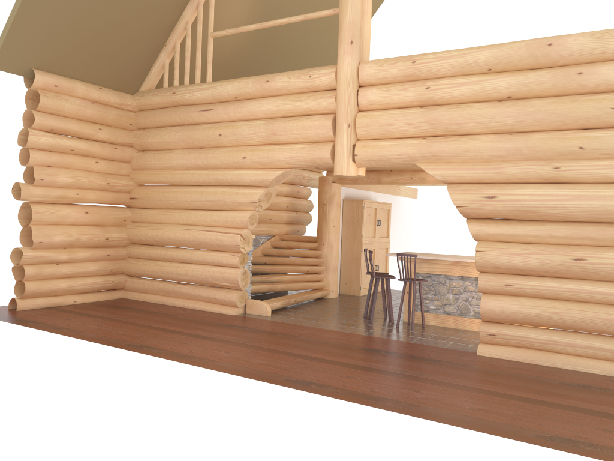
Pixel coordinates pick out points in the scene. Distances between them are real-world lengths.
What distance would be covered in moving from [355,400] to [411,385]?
0.88 m

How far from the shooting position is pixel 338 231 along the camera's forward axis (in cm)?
1294

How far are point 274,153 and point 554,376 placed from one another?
5.70m

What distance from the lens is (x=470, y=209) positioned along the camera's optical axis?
7746mm

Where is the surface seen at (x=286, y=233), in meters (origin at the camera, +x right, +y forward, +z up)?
(-0.51, 13.60, -0.08)

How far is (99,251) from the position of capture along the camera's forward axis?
11.0m

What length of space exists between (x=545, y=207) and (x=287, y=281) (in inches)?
249

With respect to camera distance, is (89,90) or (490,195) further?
(89,90)

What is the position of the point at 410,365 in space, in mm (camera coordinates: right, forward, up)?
(1344, 6910, -1749)

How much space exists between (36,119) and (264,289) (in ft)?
17.4

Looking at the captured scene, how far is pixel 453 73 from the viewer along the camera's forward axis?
8044mm

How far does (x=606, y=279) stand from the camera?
6934 mm

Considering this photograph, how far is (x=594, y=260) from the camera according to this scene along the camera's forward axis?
22.7 feet

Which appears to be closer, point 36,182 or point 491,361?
point 491,361

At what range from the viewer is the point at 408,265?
1001 cm

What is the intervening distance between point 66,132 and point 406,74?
6.47 m

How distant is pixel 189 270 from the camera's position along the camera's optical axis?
1059 centimetres

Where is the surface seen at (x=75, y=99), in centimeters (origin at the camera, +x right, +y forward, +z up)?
(-449, 1030, 254)

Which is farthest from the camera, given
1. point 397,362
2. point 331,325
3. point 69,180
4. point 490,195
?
point 69,180

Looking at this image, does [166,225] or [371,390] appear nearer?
[371,390]

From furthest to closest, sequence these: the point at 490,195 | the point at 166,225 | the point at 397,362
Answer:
the point at 166,225 > the point at 490,195 > the point at 397,362

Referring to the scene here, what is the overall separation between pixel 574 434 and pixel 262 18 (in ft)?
35.6

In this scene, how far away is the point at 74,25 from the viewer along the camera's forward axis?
9566mm
